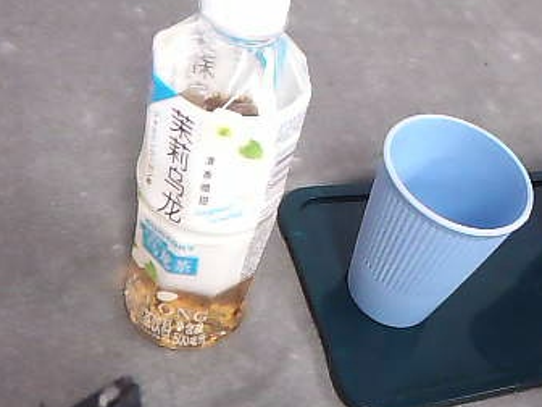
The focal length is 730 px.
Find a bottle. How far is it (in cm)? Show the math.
Position in the image: (231, 96)
Edges: (144, 138), (291, 158)
Size in pixels = √((291 − 144)² + (158 − 138)²) = 148 px
Real size ≈ 5.8 cm
Distance from the camera = focal length × real size / size in pixels = 730 × 5.8 / 148 = 28.6 cm
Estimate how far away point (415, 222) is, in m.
0.356
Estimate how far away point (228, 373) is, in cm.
38.3
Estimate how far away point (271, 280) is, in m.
0.430
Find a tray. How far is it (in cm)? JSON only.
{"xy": [521, 327], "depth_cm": 46.1}
